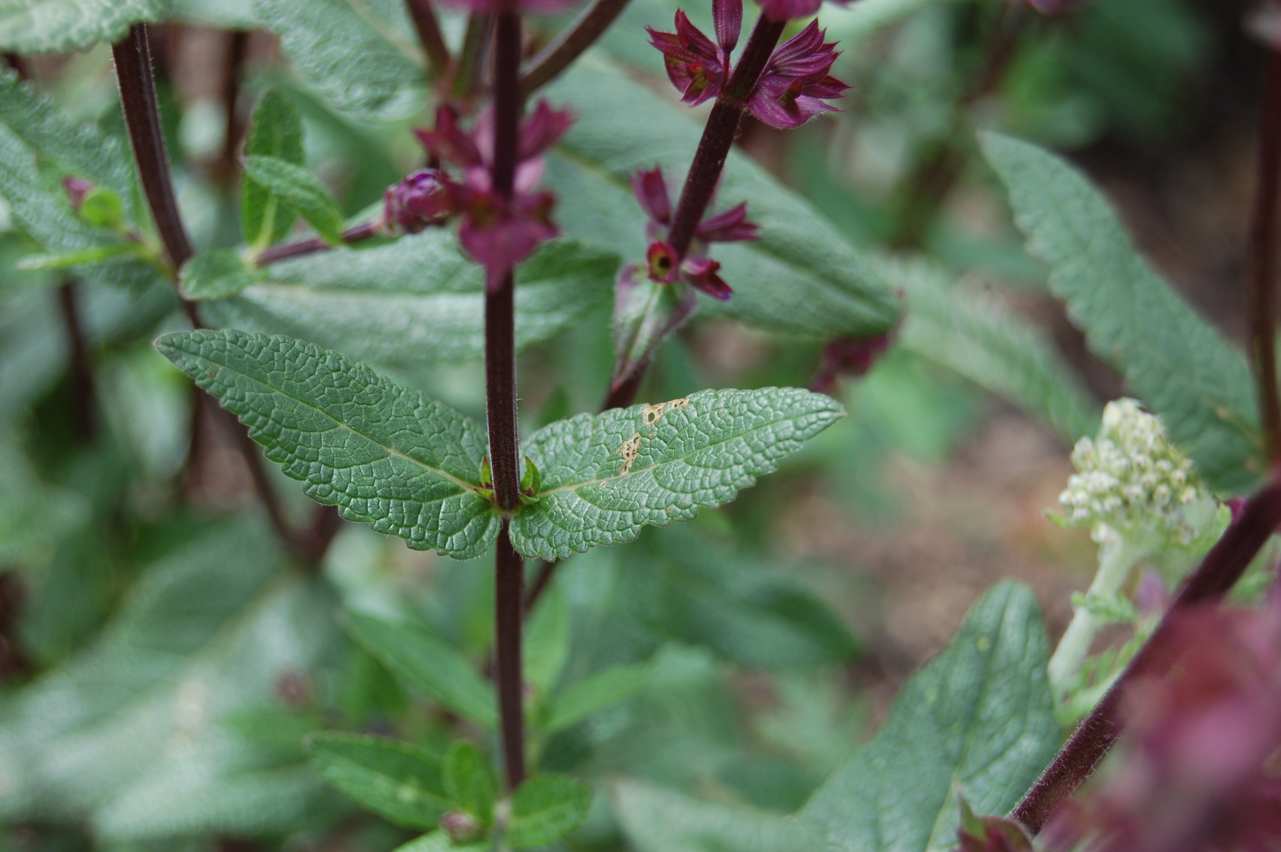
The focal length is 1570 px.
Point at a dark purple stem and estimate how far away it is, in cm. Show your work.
Location: (78, 364)
Endpoints: (67, 281), (90, 440)
Apparent size = sqrt((90 - 67)^2 + (440 - 281)^2) = 161 px
True size: about 4.0 cm
Depth = focal length * true size / apparent size = 1570 * 4.0 / 161 = 39.0 cm
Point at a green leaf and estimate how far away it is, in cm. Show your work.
Location: (418, 297)
Endpoints: (202, 309), (610, 290)
Apparent size = sqrt((610 - 202)^2 + (309 - 290)^2) = 408 px
True size: about 7.4 cm
Depth = focal length * true size / apparent size = 1570 * 7.4 / 408 = 28.5 cm
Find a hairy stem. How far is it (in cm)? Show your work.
Location: (173, 223)
Endpoints: (119, 42), (292, 546)
Apparent size = sqrt((292 - 119)^2 + (546 - 42)^2) = 533 px
True size: about 8.8 cm
Depth = focal length * true size / apparent size = 1570 * 8.8 / 533 = 25.9 cm
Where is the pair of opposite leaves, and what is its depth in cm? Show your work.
Location: (449, 447)
Endpoints: (156, 345), (838, 416)
Apparent size = sqrt((838 - 156)^2 + (416 - 345)^2) = 686 px
True size: about 10.0 cm
Depth = focal length * true size / apparent size = 1570 * 10.0 / 686 = 22.9 cm
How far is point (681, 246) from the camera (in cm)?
23.7
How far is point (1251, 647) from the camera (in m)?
0.17
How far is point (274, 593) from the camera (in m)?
0.38
